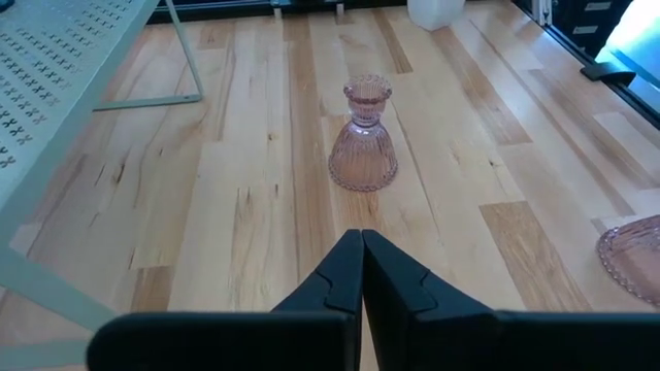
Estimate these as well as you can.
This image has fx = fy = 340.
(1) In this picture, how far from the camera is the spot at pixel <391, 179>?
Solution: About 33.3 cm from the camera.
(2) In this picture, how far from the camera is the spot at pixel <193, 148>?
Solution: About 37.1 cm from the camera.
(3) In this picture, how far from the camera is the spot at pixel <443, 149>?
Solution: About 36.0 cm from the camera.
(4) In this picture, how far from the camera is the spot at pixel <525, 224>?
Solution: About 29.6 cm from the camera.
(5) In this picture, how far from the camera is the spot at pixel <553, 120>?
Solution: About 38.8 cm from the camera.
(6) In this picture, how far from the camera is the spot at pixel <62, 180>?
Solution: About 34.2 cm from the camera.
